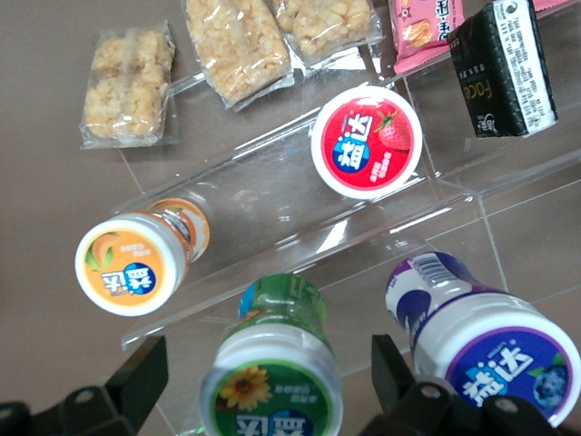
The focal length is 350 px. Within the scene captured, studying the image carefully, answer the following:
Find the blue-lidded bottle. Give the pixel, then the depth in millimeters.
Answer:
(485, 340), 121 millimeters

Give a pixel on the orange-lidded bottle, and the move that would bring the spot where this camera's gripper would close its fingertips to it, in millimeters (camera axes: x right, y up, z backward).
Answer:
[137,260], offset (-73, 31, -28)

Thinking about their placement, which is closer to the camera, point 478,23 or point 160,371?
point 160,371

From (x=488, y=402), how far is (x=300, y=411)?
0.065 m

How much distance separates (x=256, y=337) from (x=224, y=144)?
243 millimetres

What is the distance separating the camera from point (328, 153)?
0.172 m

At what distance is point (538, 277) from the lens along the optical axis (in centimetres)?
35.9

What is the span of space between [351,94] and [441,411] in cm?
13.5

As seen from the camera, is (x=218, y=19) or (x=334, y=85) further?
(x=334, y=85)

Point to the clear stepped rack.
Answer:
[300,238]

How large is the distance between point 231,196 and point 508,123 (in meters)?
0.239

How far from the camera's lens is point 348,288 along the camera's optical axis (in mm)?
357

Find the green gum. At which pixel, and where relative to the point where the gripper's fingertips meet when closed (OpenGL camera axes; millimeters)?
(271,367), offset (2, 0, 30)

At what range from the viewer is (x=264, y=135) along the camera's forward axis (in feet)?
1.101

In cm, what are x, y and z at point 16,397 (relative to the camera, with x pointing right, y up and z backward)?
(-31.8, -20.5, -39.8)

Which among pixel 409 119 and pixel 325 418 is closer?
pixel 325 418

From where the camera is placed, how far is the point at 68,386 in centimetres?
39.5

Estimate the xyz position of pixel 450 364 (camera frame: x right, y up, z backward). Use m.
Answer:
(0.056, -0.052, -0.124)

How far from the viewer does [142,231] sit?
0.594 ft

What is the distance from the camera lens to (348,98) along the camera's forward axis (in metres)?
0.168

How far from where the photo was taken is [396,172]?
0.173 m
